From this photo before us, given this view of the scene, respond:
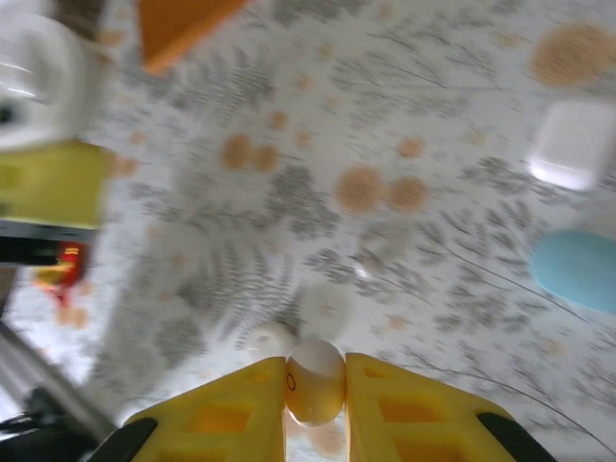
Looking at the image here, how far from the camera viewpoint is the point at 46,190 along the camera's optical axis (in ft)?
0.431

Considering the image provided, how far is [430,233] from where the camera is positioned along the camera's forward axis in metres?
0.280

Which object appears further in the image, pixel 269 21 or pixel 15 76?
pixel 269 21

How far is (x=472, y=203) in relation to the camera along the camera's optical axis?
0.269m

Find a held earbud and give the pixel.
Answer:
(315,386)

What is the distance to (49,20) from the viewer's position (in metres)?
0.116

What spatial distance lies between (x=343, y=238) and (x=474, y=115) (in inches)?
5.41

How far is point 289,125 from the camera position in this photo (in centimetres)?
36.3

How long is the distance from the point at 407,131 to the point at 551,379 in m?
0.200

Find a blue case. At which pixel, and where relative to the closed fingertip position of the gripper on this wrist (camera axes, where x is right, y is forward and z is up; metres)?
(582,272), offset (0.151, 0.115, 0.012)

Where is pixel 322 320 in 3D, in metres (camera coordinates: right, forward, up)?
(0.010, 0.311, -0.075)

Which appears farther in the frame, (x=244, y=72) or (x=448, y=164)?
(x=244, y=72)

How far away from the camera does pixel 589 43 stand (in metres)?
0.250

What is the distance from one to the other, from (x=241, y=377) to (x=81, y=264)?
19.98 inches

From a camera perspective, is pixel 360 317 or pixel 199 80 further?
pixel 199 80

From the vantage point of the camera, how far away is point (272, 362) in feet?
0.279

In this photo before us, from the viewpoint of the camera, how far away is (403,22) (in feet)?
1.052

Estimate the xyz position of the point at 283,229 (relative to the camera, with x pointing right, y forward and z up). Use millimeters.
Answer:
(-25, 346, 1)

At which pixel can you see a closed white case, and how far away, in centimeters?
(575, 144), 22.6 centimeters

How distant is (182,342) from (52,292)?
0.231 m
